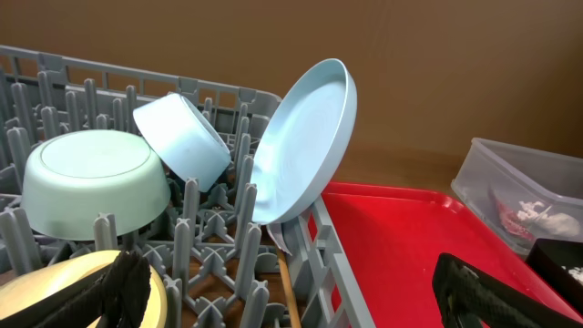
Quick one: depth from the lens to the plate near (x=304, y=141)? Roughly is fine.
Looks like 33 cm.

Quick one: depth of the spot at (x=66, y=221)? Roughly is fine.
Looks like 22 cm.

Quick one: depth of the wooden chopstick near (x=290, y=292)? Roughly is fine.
Looks like 26 cm.

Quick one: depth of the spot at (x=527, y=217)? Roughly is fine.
Looks like 42 cm.

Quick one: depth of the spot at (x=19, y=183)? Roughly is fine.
Looks like 28 cm.

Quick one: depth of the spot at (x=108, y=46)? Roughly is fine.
Looks like 51 cm.

